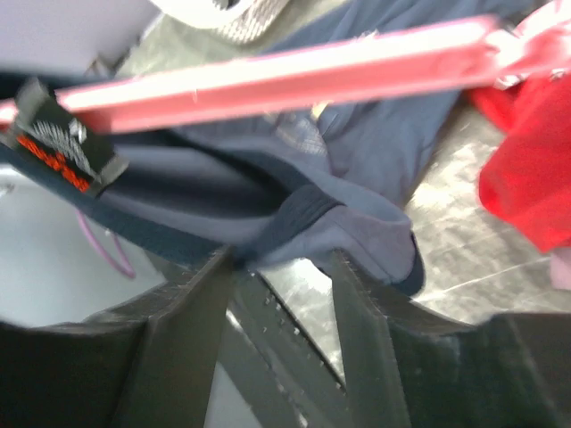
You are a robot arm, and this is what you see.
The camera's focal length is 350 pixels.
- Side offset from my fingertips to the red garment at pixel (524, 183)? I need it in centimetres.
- 18.5 cm right
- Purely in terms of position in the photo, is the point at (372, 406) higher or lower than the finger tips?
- lower
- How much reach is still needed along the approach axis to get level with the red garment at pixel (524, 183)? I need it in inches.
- roughly 4.3 in
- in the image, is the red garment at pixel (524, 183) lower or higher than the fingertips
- higher
